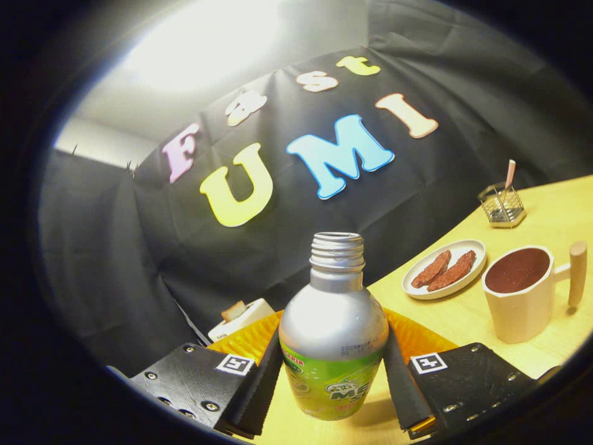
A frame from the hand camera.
Comparing how far pixel [437, 237] and pixel [304, 351] are from the camera, the nearer is pixel [304, 351].
Relative to the camera, pixel [210, 241] sits at a depth of 742 millimeters.
Measured point to point, pixel [210, 241] and pixel [422, 165] are 856 millimeters apart.
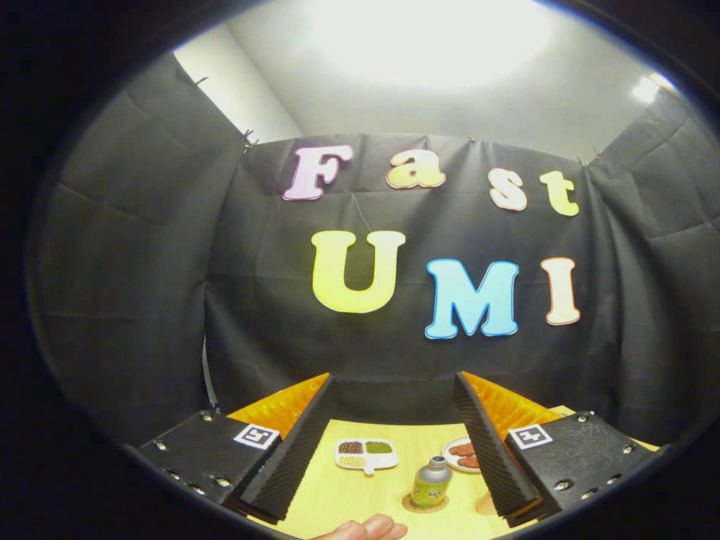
Comparing how far the white divided dish @ [364, 455] and pixel [539, 156] are from the camera, the nearer is the white divided dish @ [364, 455].
Relative to the camera, pixel [426, 319] sits at a depth of 727 millimeters.
Measured point to point, the white divided dish @ [364, 455] and the plate @ [452, 458] are 209 millimeters apart.
